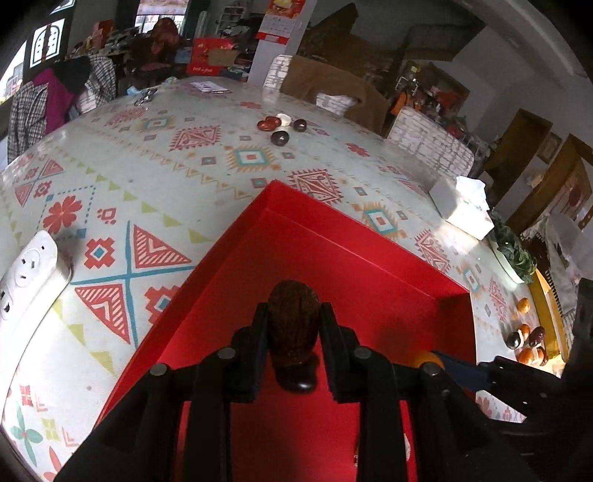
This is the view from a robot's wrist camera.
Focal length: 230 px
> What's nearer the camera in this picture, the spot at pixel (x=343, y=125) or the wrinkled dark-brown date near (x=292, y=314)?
The wrinkled dark-brown date near (x=292, y=314)
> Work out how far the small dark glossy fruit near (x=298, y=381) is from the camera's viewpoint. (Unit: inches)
About 4.3 inches
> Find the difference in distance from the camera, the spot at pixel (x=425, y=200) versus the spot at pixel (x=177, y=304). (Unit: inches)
About 10.4 inches
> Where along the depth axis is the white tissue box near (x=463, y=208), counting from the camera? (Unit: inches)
About 12.4 inches
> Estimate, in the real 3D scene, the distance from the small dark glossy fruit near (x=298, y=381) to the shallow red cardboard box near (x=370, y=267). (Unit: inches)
About 5.2 inches
